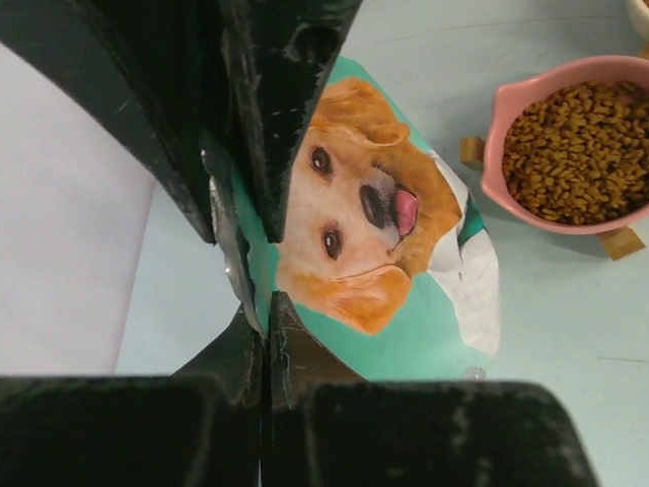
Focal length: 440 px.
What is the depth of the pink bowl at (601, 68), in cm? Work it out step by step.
Real size: about 12.7 cm
Edge pixels: (591, 57), (591, 233)
Size in pixels = 233 - 57 = 176 px
Depth = focal length * real size / size in pixels = 440 * 12.7 / 176 = 31.8 cm
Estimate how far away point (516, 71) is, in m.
0.39
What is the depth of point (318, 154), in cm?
18.4
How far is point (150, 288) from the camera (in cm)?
72.8
